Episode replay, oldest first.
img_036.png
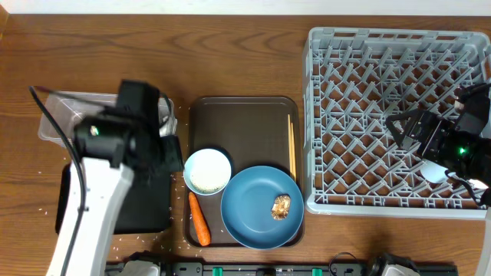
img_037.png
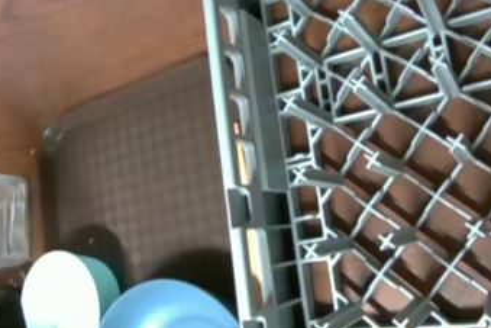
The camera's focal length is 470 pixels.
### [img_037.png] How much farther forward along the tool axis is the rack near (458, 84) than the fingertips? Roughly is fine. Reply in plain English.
Looks like 283 mm.

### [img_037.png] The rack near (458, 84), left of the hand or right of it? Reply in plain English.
Right, no doubt.

